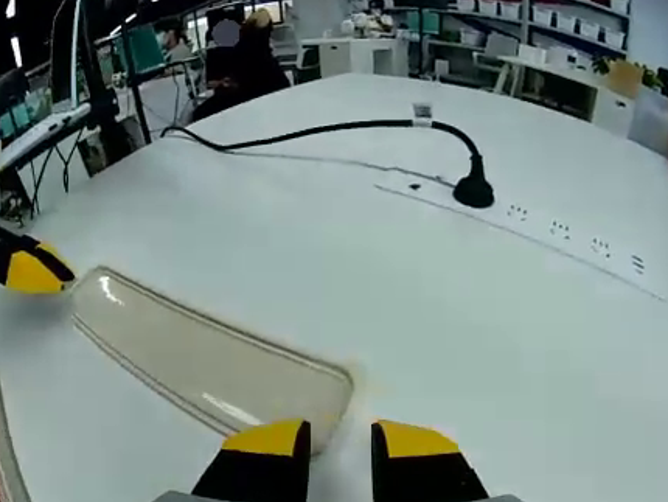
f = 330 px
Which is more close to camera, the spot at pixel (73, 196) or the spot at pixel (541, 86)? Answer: spot at pixel (73, 196)
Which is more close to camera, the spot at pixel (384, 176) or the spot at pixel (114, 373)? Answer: spot at pixel (114, 373)
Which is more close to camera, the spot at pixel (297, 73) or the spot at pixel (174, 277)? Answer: spot at pixel (174, 277)
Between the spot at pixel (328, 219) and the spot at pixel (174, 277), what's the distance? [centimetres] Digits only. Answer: 12.6
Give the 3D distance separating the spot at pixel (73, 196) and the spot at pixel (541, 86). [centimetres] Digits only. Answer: 364.7
